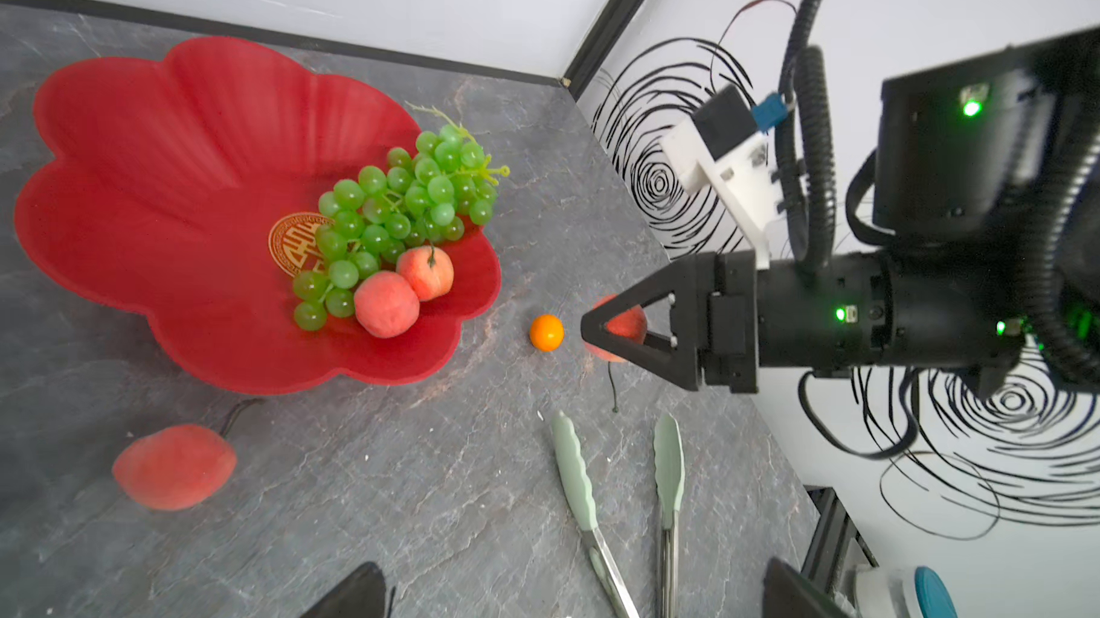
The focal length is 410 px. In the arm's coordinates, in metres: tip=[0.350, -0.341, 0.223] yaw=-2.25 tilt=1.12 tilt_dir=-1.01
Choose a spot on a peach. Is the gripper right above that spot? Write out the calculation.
Peach: pixel (384, 296)
Where the gripper would land: (372, 603)
Gap right in the picture ≈ -0.042 m, after correcting for the viewing angle (in raw pixels, the point is right of the landing spot)
Gap up in the picture ≈ 0.169 m
Picture right, in the arm's axes = (cos(yaw), sin(yaw)) = (cos(-2.25), sin(-2.25)) = (-0.628, -0.778)
Picture up, in the arm's axes = (-sin(yaw), cos(yaw)) = (0.778, -0.628)
Move = gap right · picture right + gap up · picture up = -0.042 · (-0.628, -0.778) + 0.169 · (0.778, -0.628) = (0.158, -0.073) m
New position = tip + move = (0.350, -0.341) + (0.158, -0.073) = (0.508, -0.414) m
Distance to move = √(0.158² + (-0.073)²) = 0.174 m
Lined up (within 0.02 m)? 0.174 ≥ 0.02, so no
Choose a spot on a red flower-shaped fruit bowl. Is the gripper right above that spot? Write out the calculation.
Red flower-shaped fruit bowl: pixel (207, 142)
Where the gripper would land: (372, 603)
Gap right in the picture ≈ -0.171 m
Gap up in the picture ≈ 0.254 m
Picture right, in the arm's axes = (cos(yaw), sin(yaw)) = (cos(-2.25), sin(-2.25)) = (-0.628, -0.778)
Picture up, in the arm's axes = (-sin(yaw), cos(yaw)) = (0.778, -0.628)
Move = gap right · picture right + gap up · picture up = -0.171 · (-0.628, -0.778) + 0.254 · (0.778, -0.628) = (0.305, -0.026) m
New position = tip + move = (0.350, -0.341) + (0.305, -0.026) = (0.655, -0.367) m
Distance to move = √(0.305² + (-0.026)²) = 0.306 m
Lined up (within 0.02 m)? 0.306 ≥ 0.02, so no
